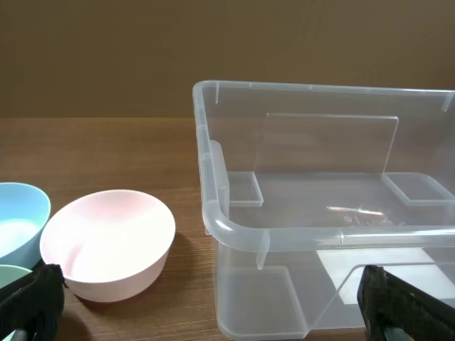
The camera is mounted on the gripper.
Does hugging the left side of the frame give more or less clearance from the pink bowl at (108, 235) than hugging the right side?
less
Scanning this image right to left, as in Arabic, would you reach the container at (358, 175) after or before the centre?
before
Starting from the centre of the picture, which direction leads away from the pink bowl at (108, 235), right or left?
right
